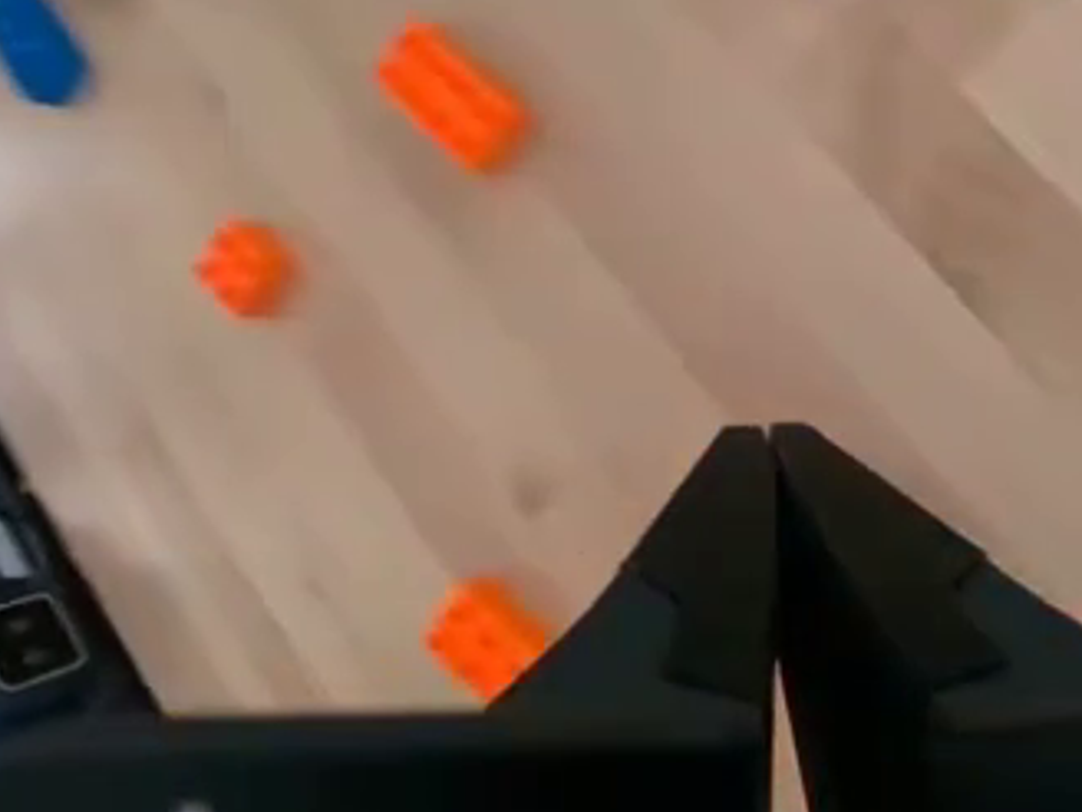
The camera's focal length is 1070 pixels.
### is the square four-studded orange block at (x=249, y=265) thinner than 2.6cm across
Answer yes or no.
no

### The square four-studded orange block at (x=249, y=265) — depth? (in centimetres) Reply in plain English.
Estimated at 47.5cm.

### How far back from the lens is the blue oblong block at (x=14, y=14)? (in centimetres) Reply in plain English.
Somewhere near 53.5cm.

